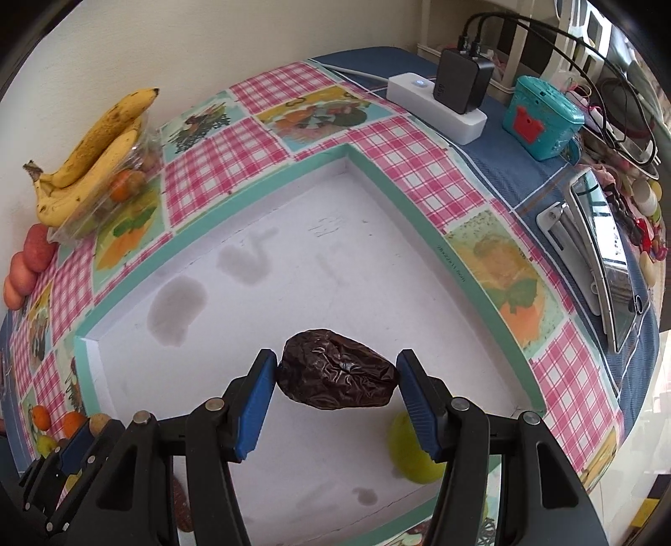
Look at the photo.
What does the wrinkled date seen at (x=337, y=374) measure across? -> ~1.2 inches
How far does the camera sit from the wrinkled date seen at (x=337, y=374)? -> ~3.8 inches
